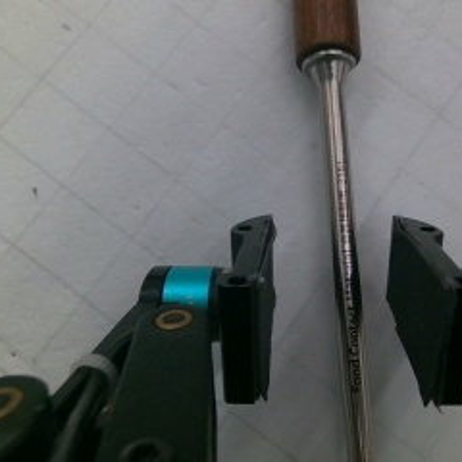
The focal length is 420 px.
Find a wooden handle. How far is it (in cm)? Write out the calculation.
Location: (316, 24)
Endpoints: (295, 34), (359, 34)
Size in the image = 359 - 295 = 64 px
True size ≈ 1.6 cm
Distance = focal length × true size / size in the image = 420 × 1.6 / 64 = 10.5 cm
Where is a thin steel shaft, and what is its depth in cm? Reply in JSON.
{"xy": [328, 66], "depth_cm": 10.5}
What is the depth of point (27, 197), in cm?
11.1
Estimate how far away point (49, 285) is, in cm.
10.8
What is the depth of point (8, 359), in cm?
10.6
